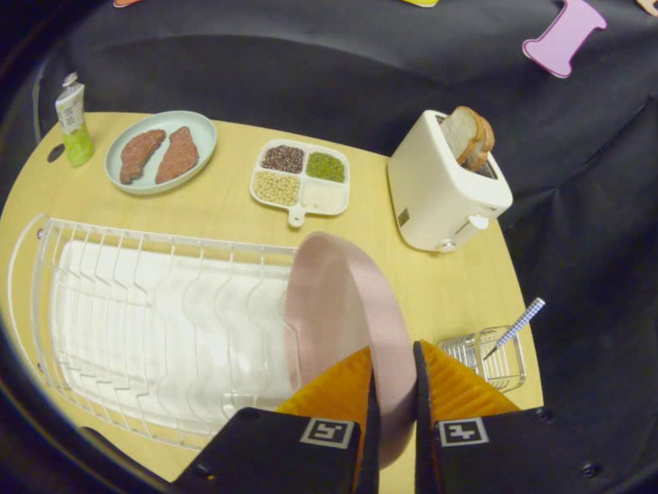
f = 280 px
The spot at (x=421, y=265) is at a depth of 43.2 centimetres.
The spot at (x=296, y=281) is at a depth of 26.5 centimetres.
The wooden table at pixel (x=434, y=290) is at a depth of 40.9 centimetres.
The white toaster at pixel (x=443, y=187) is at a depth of 32.7 centimetres.
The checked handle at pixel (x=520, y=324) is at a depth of 26.1 centimetres.
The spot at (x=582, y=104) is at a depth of 39.3 centimetres.
